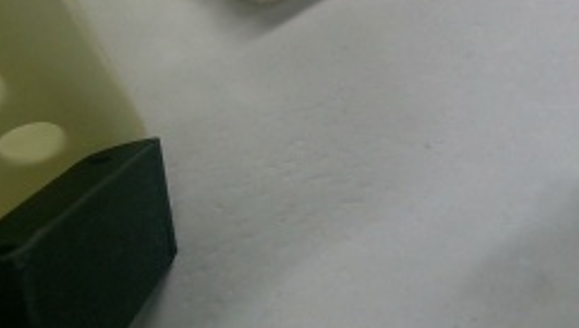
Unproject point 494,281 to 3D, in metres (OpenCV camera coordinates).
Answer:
(0.038, 0.022, 0.091)

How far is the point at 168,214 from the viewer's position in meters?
0.10

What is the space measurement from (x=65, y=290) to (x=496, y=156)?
0.257 feet

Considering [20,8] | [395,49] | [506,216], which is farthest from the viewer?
[395,49]

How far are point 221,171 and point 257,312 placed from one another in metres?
0.03

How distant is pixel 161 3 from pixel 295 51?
0.04 metres

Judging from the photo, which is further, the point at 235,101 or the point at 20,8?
the point at 235,101

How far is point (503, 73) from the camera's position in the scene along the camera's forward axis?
0.359ft

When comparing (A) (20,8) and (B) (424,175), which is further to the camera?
(B) (424,175)

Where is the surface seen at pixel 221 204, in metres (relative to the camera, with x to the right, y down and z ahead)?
(-0.013, 0.008, 0.105)

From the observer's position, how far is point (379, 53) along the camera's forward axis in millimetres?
115

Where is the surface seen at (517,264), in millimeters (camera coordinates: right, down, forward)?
(43, 19, 91)

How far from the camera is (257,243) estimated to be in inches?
3.96

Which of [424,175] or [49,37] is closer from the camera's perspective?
[49,37]

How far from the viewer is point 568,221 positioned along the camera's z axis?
0.09 metres

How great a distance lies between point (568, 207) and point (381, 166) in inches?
1.49

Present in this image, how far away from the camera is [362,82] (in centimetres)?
11.3

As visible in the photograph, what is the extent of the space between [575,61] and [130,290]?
0.331ft

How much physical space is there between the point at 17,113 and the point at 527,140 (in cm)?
9.0

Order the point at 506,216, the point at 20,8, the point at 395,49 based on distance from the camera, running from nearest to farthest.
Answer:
the point at 20,8
the point at 506,216
the point at 395,49

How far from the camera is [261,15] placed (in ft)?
0.41

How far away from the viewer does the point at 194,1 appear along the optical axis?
128mm

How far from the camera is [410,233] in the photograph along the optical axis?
0.318 ft
